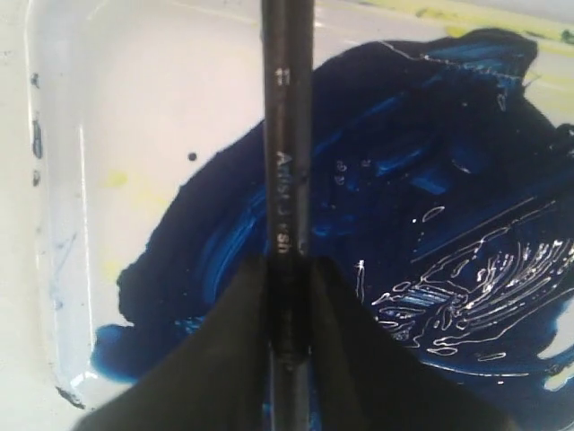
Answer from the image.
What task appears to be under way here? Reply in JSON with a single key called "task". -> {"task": "painting with a brush"}
What's the range from the camera to the spot at <189, 112>? Report lengths in m. Round it. -> ~0.16 metres
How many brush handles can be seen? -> Just one
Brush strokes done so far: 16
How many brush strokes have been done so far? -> So far, 16 brush strokes have been done.
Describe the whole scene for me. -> A dark handle with pale lettering stands upright in the middle of the view, in front of a white tray. Much of the tray is covered in glossy dark blue paint, with some yellow smears around the edges.
